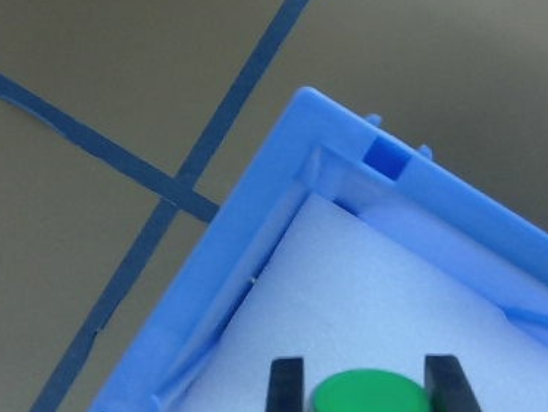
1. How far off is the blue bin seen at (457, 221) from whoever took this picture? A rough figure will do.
Roughly 174 mm.
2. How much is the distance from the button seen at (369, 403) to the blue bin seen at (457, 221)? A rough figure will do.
Roughly 53 mm.
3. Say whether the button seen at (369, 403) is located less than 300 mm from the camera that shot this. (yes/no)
Yes.
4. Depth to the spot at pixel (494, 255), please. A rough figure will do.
Roughly 176 mm.
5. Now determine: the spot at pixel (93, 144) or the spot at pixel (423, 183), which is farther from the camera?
The spot at pixel (93, 144).
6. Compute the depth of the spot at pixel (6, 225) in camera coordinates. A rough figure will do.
Roughly 318 mm.
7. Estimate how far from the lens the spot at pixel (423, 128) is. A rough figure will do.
Roughly 313 mm.
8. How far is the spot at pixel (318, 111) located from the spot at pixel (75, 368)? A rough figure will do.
Roughly 195 mm.
